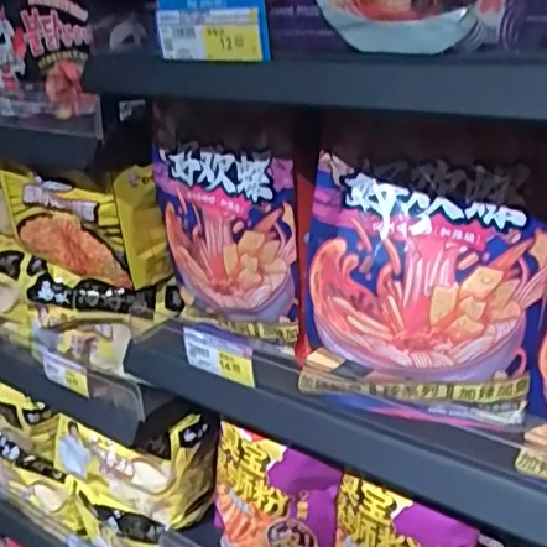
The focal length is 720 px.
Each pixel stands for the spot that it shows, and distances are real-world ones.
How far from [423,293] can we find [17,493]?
76.0 centimetres

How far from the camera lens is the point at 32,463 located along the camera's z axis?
98.0 centimetres

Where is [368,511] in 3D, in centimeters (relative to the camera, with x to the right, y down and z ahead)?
(8.1, 20.3, 61.4)

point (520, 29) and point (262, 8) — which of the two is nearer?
point (520, 29)

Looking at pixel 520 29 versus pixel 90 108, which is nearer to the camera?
pixel 520 29

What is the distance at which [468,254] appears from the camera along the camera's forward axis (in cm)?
51.3

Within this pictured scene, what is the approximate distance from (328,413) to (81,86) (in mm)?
350

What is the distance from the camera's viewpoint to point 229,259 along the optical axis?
64.0 cm

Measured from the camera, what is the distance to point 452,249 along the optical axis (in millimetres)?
517

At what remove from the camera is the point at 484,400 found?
54.3 cm

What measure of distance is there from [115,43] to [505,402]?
0.450 m

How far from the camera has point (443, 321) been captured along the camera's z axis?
52.2 centimetres

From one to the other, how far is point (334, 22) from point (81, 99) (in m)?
0.274

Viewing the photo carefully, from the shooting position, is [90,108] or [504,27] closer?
[504,27]

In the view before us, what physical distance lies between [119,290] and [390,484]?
1.113 feet

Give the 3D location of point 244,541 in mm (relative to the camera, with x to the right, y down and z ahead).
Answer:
(-29, 270, 719)

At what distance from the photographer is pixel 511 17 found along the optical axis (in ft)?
1.403

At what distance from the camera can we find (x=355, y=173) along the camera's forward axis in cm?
53.1

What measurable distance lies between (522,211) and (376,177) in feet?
0.348

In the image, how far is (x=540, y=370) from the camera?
0.465 m

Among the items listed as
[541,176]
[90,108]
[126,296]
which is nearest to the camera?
[541,176]

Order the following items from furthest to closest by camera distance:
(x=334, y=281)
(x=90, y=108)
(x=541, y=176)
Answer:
1. (x=90, y=108)
2. (x=334, y=281)
3. (x=541, y=176)

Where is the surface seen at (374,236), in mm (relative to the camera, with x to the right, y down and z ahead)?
(73, -27, 524)
